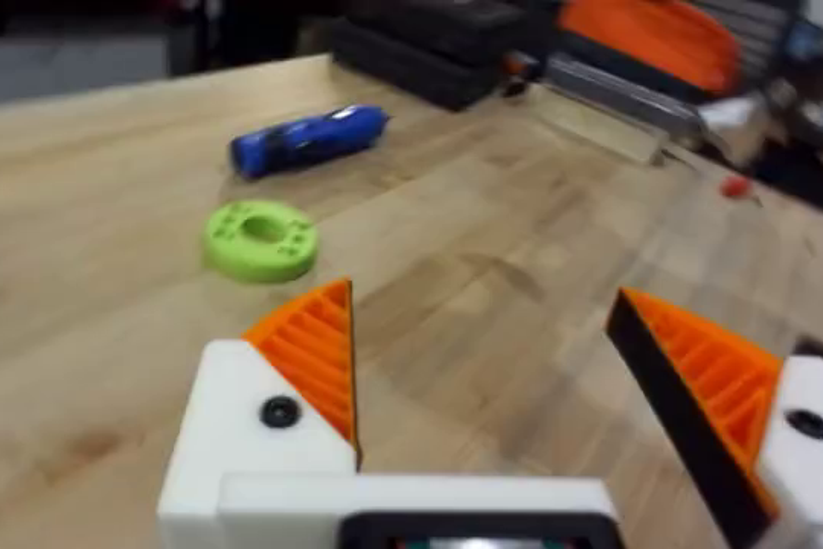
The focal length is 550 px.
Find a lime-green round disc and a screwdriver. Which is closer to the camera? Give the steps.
Lime-green round disc: at (261, 241), depth ≈ 46.5 cm
Screwdriver: at (308, 139), depth ≈ 56.0 cm
Compare the depths: 46.5 < 56.0
Closer: lime-green round disc
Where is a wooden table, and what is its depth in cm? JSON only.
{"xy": [37, 305], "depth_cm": 36.3}
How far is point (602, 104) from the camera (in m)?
0.79
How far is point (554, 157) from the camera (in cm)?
74.1
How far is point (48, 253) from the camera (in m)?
0.40
